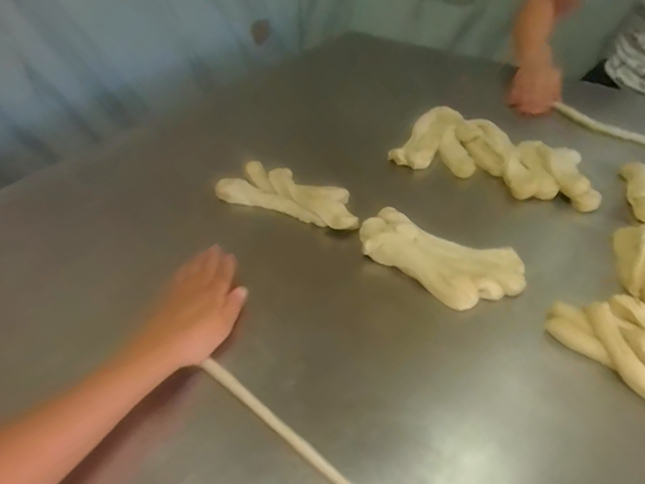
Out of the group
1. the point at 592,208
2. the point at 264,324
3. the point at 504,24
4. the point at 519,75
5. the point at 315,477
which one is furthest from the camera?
the point at 504,24

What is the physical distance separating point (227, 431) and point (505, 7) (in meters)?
1.501

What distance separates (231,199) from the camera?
68.1cm

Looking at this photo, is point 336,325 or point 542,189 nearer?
point 336,325

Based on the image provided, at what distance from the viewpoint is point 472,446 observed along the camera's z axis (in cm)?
43.1

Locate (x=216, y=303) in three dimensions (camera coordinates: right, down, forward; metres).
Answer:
(-0.114, 0.066, 0.524)

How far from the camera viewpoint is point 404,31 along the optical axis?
160.3 cm

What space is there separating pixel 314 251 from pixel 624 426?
1.230ft

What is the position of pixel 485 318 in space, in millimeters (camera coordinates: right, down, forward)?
(179, 85, 540)

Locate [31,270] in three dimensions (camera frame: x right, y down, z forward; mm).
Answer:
(-432, 43, 725)

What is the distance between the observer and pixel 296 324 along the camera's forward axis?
0.528m

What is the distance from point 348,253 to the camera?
0.636 metres

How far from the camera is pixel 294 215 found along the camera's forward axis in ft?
2.197

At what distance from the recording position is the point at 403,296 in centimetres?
56.6

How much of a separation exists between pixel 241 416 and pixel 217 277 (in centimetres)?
15.8

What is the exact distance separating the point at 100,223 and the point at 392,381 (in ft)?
1.661

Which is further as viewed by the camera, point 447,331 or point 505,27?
point 505,27

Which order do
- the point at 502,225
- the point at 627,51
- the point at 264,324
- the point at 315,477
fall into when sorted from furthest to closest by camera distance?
1. the point at 627,51
2. the point at 502,225
3. the point at 264,324
4. the point at 315,477

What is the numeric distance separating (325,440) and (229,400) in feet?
0.322

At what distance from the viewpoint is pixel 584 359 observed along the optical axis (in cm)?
50.2

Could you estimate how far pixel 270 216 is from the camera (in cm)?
67.7

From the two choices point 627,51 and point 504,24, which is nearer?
point 627,51

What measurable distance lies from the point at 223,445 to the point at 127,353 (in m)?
0.124
